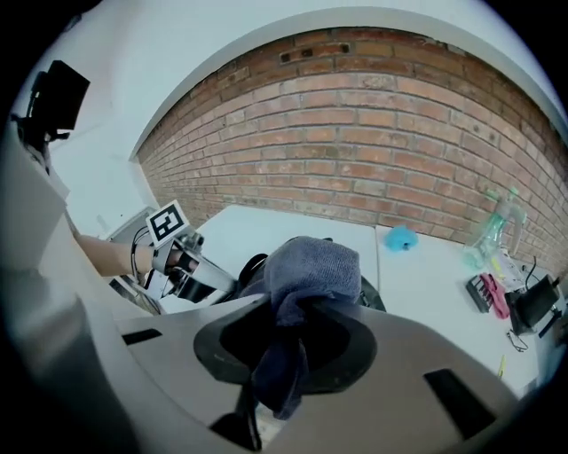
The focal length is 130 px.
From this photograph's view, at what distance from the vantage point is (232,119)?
0.482m

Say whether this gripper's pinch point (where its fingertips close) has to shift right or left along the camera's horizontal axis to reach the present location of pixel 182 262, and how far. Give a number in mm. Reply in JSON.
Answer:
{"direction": "left", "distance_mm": 166}

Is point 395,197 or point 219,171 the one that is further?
point 219,171

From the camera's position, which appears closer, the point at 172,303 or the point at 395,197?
the point at 172,303

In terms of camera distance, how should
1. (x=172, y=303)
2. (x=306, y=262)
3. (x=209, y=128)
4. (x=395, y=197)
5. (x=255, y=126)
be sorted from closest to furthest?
(x=306, y=262), (x=172, y=303), (x=395, y=197), (x=255, y=126), (x=209, y=128)

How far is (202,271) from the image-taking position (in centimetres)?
18.7

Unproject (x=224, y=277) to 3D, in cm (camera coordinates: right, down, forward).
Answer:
(-10.1, 8.4, 20.1)

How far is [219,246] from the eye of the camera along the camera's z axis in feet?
1.679

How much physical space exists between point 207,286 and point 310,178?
491mm

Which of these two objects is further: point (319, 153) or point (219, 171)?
point (219, 171)

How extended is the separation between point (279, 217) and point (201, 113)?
71.3cm

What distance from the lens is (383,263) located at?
0.353m

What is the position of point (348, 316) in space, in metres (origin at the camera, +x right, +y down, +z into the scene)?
(0.035, 0.050, 0.062)

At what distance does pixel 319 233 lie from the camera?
1.684ft

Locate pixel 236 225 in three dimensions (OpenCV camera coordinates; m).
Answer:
(-0.238, -0.007, 0.617)

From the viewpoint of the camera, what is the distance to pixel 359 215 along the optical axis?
505 mm

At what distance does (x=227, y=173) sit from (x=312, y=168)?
0.475 meters

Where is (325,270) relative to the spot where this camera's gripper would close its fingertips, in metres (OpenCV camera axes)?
(0.034, -0.023, -0.020)

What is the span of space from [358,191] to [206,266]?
0.519m

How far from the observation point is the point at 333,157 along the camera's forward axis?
42.9 centimetres

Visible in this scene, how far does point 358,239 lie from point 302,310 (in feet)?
1.498

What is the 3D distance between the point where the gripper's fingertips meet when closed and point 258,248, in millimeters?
390

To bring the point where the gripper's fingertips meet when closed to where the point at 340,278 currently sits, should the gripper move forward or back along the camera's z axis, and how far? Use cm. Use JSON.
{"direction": "back", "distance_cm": 2.2}

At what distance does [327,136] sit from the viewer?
1.297ft

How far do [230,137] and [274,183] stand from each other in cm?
32.0

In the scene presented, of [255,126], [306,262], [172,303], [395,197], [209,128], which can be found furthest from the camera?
[209,128]

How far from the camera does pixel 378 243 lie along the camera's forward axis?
42.0 cm
